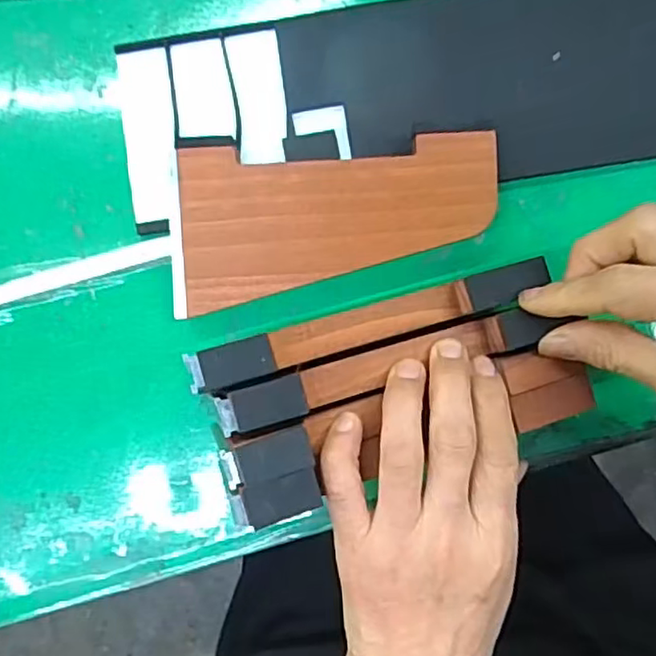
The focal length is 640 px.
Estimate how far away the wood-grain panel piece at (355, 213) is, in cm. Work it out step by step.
Edge pixels: (180, 228), (497, 209)
Real size ~ 15.0 cm
Size in pixels = sqrt((497 - 180)**2 + (228 - 209)**2) = 318 px
Distance = focal length * real size / size in pixels = 640 * 15.0 / 318 = 30.2 cm
